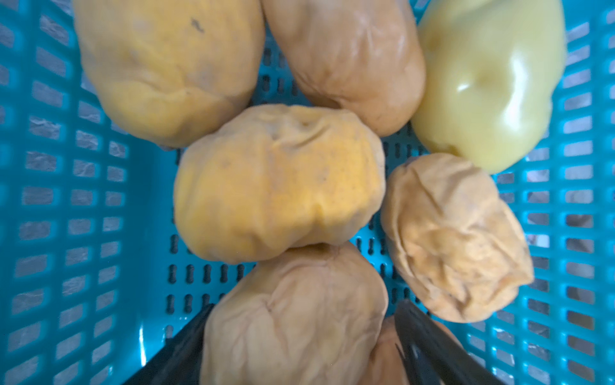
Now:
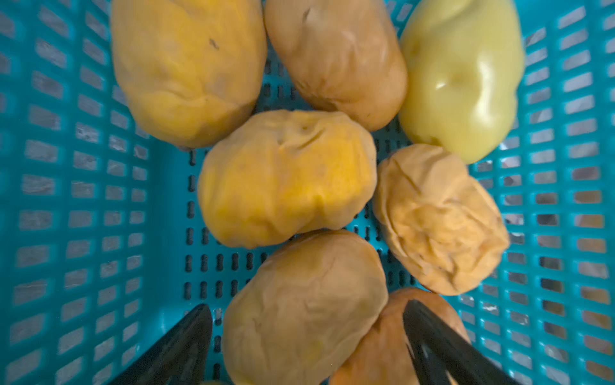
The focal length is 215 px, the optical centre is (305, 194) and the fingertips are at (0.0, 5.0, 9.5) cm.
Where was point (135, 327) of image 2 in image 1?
[108, 347]
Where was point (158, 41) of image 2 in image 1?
[126, 19]
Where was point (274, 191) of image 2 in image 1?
[264, 196]
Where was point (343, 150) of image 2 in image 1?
[350, 153]
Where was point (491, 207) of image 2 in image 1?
[519, 236]
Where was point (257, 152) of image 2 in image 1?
[245, 148]
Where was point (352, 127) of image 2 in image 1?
[360, 127]
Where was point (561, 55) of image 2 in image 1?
[607, 56]
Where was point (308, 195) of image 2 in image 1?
[306, 204]
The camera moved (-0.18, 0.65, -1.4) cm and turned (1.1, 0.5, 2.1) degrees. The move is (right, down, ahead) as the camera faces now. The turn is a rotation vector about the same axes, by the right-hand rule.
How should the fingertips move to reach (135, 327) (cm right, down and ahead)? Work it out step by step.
In image 1: (108, 347)
Lens distortion: small
With the camera's turn undone = (108, 347) rotated by (-1.1, -0.5, -2.1) degrees = (108, 362)
Parallax in y = 362 - 327 = 35 px
Pixels from centre = 362 - 194 = 168 px
Depth = (focal length * move down - pixels from centre * move ahead) / parallax = (215 * 0.65 - 168 * (-1.4)) / 35 = (139.75 - (-235.2)) / 35 = 374.95 / 35 = 10.7 cm
Right of the camera: about -8.4 cm
Down from the camera: about 6.2 cm
From the fingertips = (right, down, depth) - fingertips = (-8.4, 6.2, 10.7) - (0.0, 5.0, 9.5) = (-8.4, 1.2, 1.2) cm
Between the fingers? no
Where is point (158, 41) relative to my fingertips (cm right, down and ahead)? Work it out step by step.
In image 1: (126, 19)
Lens distortion: small
With the camera's turn undone = (126, 19) rotated by (-1.1, -0.5, -2.1) degrees = (119, 31)
Parallax in x = 119 - 158 = -39 px
Pixels from centre = 119 - 305 = -186 px
Depth = (focal length * move right - pixels from centre * move ahead) / parallax = (215 * (-0.18) - (-186) * (-1.4)) / (-39) = (-38.7 - 260.4) / (-39) = -299.1 / (-39) = 7.7 cm
Right of the camera: about -5.2 cm
Down from the camera: about -5.1 cm
From the fingertips = (right, down, depth) - fingertips = (-5.2, -5.1, 7.7) - (0.0, 5.0, 9.5) = (-5.2, -10.1, -1.8) cm
Between the fingers? no
